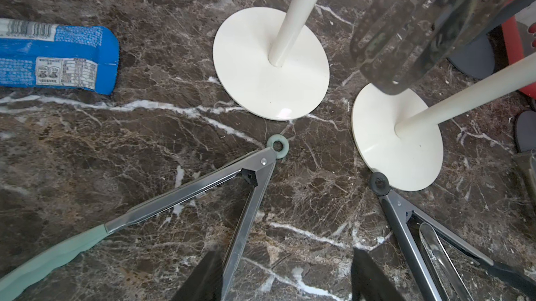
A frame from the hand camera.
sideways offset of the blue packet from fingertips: left 21.0cm
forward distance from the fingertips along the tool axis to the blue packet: 12.9cm
